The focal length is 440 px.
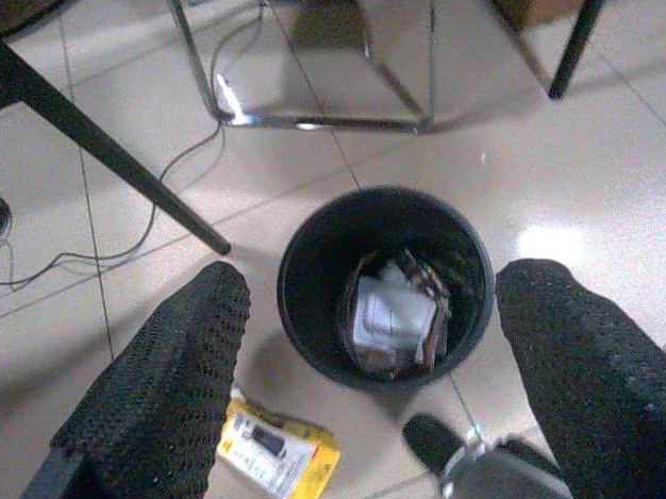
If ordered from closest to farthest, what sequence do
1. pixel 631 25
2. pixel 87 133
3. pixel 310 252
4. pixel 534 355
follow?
pixel 534 355
pixel 87 133
pixel 310 252
pixel 631 25

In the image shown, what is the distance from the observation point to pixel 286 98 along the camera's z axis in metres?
0.960

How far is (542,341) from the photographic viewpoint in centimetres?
8.2

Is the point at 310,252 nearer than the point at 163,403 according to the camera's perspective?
No

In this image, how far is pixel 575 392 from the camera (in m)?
0.071

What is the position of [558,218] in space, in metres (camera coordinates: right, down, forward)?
(0.403, -0.055, 0.773)

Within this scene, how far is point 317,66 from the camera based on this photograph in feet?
3.195

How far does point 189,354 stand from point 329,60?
3.300 ft

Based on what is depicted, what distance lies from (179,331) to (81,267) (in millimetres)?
960

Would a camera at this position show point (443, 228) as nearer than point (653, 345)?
No

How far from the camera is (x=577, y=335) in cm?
7.1

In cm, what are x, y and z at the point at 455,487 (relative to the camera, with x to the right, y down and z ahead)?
(9.8, 19.1, 34.6)

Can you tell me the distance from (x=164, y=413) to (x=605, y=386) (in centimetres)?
6.5

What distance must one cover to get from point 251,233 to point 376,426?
0.422m

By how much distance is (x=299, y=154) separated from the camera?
0.906m

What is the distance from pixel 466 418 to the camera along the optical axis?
26.66 inches

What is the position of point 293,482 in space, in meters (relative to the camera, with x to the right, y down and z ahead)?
(-0.061, 0.360, 0.672)

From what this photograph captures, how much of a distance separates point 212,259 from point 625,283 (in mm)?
732

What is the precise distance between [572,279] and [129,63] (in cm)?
121.1

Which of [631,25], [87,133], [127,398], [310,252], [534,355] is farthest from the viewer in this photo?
[631,25]

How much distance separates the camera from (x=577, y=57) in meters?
0.767

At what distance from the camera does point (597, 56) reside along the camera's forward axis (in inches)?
34.36

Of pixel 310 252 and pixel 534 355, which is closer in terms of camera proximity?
pixel 534 355
